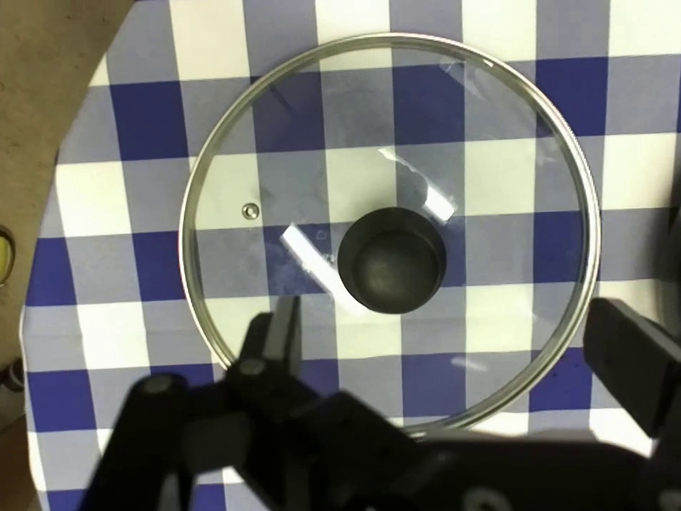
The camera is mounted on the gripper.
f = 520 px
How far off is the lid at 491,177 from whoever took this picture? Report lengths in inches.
12.1
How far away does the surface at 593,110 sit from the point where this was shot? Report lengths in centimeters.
29.9
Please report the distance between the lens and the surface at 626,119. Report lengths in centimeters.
30.0
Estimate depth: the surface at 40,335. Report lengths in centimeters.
33.8
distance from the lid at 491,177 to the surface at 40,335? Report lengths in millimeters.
301
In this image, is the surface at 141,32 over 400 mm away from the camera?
No.
